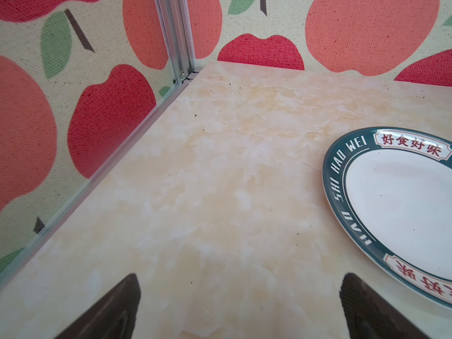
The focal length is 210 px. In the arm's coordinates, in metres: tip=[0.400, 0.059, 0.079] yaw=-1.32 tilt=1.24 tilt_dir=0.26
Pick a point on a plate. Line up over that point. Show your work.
Plate: pixel (440, 216)
Spot straight below the gripper: (243, 318)
Gap right in the picture ≈ 0.184 m
Gap up in the picture ≈ 0.070 m
Picture right, in the arm's axes = (cos(yaw), sin(yaw)) = (cos(-1.32), sin(-1.32)) = (0.248, -0.969)
Picture up, in the arm's axes = (-sin(yaw), cos(yaw)) = (0.969, 0.248)
Move = gap right * picture right + gap up * picture up = 0.184 * (0.248, -0.969) + 0.070 * (0.969, 0.248) = (0.113, -0.161) m
Target = tip + move = (0.400, 0.059) + (0.113, -0.161) = (0.513, -0.102) m
Length of the move = sqrt(0.113^2 + (-0.161)^2) = 0.197 m
Already lined up (within 0.02 m)? 0.197 >= 0.02, so no
